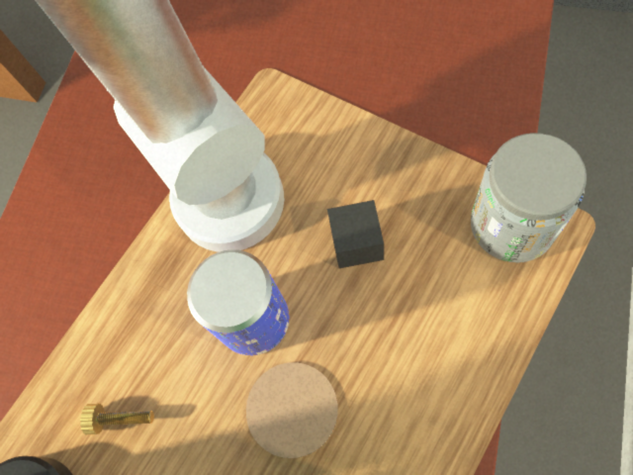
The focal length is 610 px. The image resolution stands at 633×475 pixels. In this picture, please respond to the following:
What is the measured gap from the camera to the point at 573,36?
1.618 metres

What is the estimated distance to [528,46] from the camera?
28.08 inches

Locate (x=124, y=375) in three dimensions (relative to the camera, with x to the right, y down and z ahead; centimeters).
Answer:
(-19.3, 13.9, 61.7)

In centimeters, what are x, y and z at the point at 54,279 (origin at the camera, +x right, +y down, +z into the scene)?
(-28.4, 4.6, 66.7)

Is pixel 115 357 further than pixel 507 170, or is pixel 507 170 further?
pixel 115 357

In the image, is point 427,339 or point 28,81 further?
point 28,81

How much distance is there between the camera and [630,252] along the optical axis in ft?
4.563

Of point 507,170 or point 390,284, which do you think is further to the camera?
point 390,284

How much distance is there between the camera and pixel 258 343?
569 mm

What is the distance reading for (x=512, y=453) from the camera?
1.263m

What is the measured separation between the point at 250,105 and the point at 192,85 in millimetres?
277

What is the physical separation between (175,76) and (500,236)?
32.3 cm

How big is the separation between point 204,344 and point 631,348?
1.036 m

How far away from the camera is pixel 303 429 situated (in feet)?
1.890

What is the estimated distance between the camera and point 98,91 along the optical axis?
754 millimetres

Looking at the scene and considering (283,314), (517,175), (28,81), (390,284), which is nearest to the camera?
(517,175)

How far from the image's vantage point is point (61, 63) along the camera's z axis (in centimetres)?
176.4

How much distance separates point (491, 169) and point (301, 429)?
294 mm

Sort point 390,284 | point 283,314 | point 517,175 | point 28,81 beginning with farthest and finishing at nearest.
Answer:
point 28,81, point 390,284, point 283,314, point 517,175

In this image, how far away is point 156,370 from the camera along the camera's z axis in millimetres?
616

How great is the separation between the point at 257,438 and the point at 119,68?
356 mm

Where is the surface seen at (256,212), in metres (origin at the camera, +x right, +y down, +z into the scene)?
(-0.061, -0.026, 0.629)

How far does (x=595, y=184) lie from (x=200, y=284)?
1.217 m
